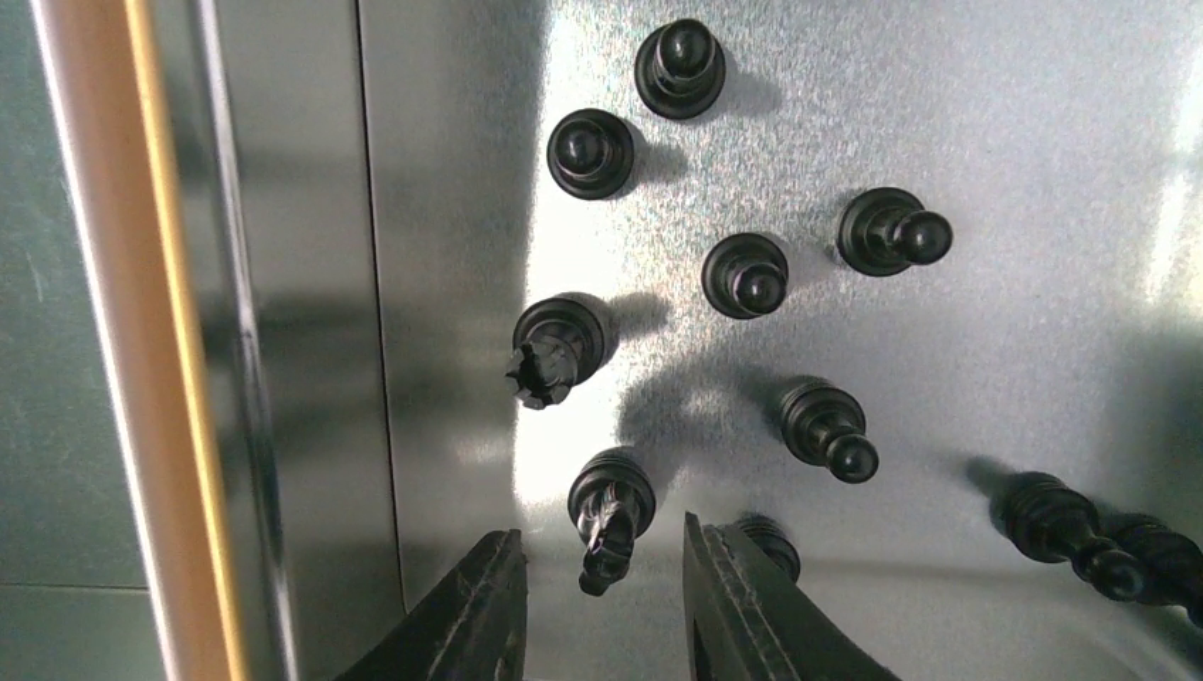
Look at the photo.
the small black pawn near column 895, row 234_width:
16mm
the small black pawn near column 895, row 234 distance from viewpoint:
95mm
